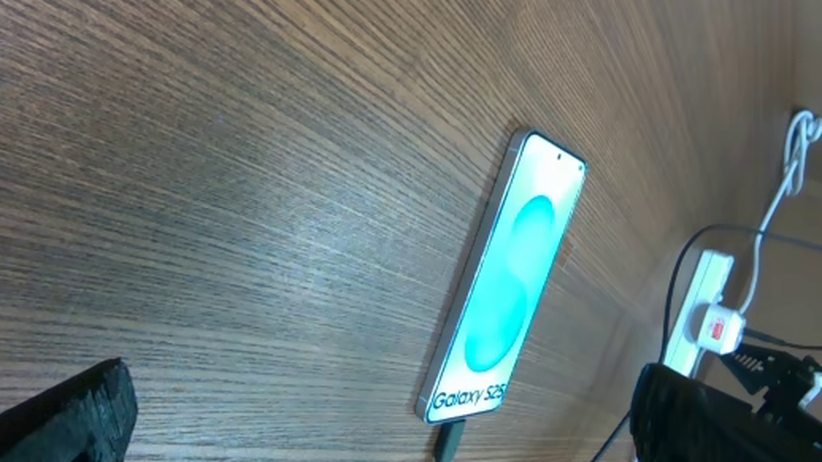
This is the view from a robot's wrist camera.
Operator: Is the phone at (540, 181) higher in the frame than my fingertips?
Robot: Yes
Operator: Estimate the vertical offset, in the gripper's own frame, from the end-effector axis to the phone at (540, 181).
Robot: Down 0.026 m
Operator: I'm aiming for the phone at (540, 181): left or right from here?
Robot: Right
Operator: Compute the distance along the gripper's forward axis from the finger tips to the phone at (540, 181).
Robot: 0.157 m
